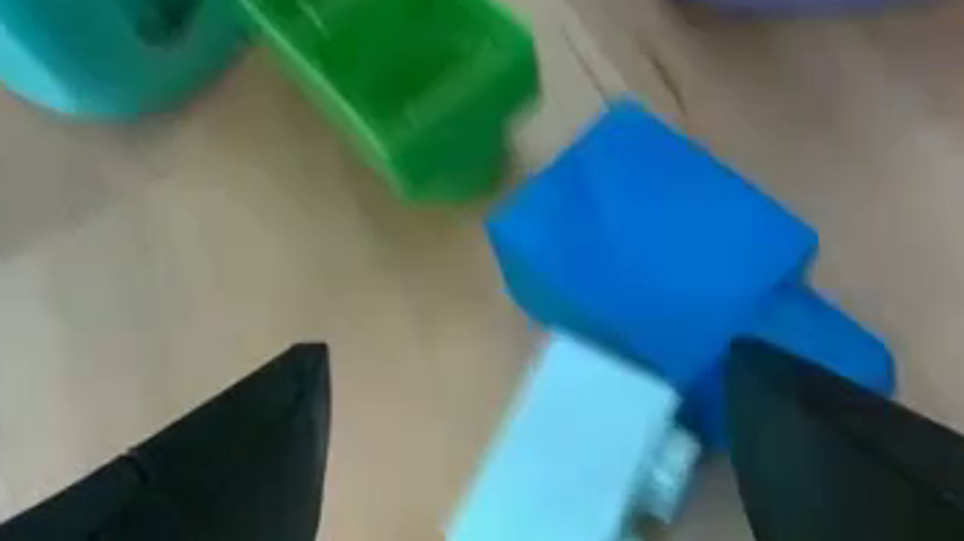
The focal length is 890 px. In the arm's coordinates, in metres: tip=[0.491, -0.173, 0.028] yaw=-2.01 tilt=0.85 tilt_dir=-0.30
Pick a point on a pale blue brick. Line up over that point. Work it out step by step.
Pale blue brick: pixel (569, 479)
Going straight down, the gripper lands at: (541, 401)
Offset right in the image ≈ 0.003 m
Offset up in the image ≈ -0.011 m
Image right, in the arm's axes = (cos(yaw), sin(yaw)) = (cos(-2.01), sin(-2.01)) = (-0.425, -0.905)
Image up, in the arm's axes = (-sin(yaw), cos(yaw)) = (0.905, -0.425)
Move = offset right × image right + offset up × image up = 0.003 × (-0.425, -0.905) + (-0.011) × (0.905, -0.425) = (-0.011, 0.002) m
New position = tip + move = (0.491, -0.173) + (-0.011, 0.002) = (0.480, -0.171) m
Distance to move = √((-0.011)² + 0.002²) = 0.011 m
Lined up before moving (within 0.02 m)? 0.011 < 0.02, so yes
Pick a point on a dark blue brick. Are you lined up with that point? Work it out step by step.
Dark blue brick: pixel (646, 254)
Going straight down, the gripper lands at: (541, 401)
Offset right in the image ≈ 0.016 m
Offset up in the image ≈ 0.021 m
Image right, in the arm's axes = (cos(yaw), sin(yaw)) = (cos(-2.01), sin(-2.01)) = (-0.425, -0.905)
Image up, in the arm's axes = (-sin(yaw), cos(yaw)) = (0.905, -0.425)
Move = offset right × image right + offset up × image up = 0.016 × (-0.425, -0.905) + 0.021 × (0.905, -0.425) = (0.012, -0.023) m
New position = tip + move = (0.491, -0.173) + (0.012, -0.023) = (0.503, -0.196) m
Distance to move = √(0.012² + (-0.023)²) = 0.026 m
Lined up (within 0.02 m)? 0.026 ≥ 0.02, so no
